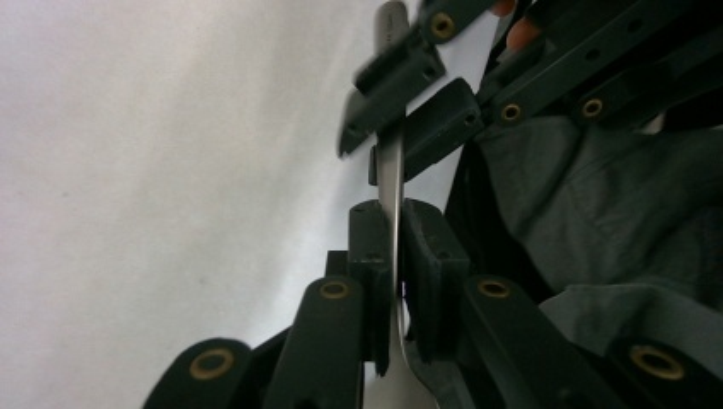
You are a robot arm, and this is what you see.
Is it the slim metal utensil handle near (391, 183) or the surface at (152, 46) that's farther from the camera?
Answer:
the surface at (152, 46)
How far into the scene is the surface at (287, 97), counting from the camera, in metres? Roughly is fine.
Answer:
about 0.16 metres
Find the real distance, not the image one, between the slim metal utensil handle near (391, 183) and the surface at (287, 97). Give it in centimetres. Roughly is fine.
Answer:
about 9 centimetres
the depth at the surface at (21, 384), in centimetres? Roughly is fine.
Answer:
about 12 centimetres
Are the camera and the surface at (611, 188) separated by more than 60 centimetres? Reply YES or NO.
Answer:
NO
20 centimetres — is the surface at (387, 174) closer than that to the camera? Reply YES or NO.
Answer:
YES
